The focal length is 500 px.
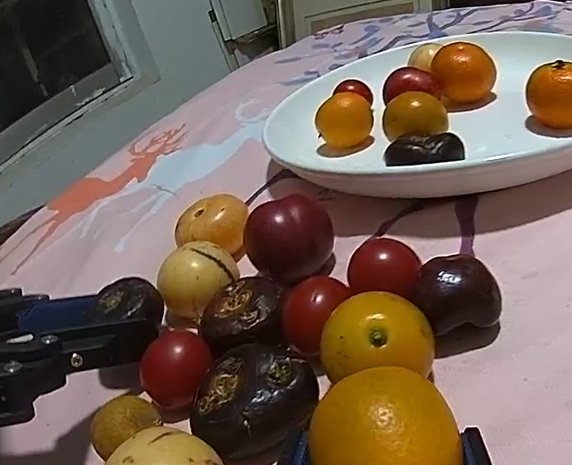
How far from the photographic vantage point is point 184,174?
1.367ft

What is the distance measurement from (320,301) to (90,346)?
0.307 feet

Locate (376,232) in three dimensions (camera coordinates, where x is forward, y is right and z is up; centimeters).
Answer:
(24.4, 4.4, 0.0)

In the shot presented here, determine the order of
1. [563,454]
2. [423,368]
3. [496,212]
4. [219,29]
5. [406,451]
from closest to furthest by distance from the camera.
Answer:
[406,451] < [563,454] < [423,368] < [496,212] < [219,29]

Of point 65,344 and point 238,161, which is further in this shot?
point 238,161

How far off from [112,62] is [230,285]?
1.517m

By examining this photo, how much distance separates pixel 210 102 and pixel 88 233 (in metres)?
0.254

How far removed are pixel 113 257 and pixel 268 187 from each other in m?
0.114

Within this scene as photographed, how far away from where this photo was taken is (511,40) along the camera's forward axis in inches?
14.58

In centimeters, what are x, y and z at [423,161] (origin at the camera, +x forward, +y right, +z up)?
(23.8, 6.6, 3.6)

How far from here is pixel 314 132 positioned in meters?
0.362

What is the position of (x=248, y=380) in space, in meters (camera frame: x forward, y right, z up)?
(0.159, -0.013, -0.048)

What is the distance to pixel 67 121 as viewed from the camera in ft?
4.480

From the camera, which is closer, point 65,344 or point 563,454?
point 563,454

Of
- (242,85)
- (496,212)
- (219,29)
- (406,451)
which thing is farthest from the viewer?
(219,29)

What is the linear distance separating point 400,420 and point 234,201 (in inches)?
7.66

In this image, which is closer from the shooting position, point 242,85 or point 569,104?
point 569,104

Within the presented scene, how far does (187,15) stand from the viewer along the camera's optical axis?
1553 millimetres

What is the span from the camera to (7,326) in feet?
0.717

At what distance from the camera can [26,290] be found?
13.57 inches

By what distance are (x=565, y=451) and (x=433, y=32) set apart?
61.6cm

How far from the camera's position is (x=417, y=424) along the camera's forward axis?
0.318 ft

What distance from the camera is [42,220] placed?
458mm
